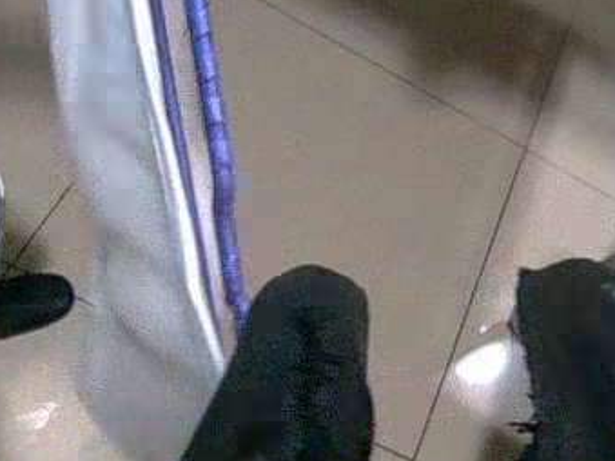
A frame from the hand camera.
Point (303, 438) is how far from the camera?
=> Depth: 67 mm.
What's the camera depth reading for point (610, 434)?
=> Depth: 61 mm.
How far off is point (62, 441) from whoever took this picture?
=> Estimated at 820 mm.
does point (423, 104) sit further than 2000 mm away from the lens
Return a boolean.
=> false
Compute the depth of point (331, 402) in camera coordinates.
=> Somewhere near 70 mm.
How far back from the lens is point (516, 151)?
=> Roughly 1105 mm from the viewpoint.
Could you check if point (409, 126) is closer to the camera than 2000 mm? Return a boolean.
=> true
